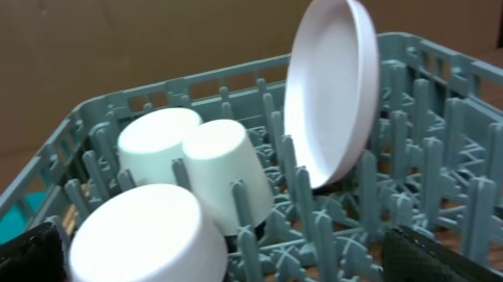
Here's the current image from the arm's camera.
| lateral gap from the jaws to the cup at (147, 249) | 5 cm left |
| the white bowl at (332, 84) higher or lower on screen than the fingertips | higher |
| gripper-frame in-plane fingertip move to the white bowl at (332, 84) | 11 cm right; 4 cm down |
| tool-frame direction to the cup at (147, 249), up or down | down |
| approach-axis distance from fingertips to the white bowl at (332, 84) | 25 cm |
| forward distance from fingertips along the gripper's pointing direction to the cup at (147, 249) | 9 cm |
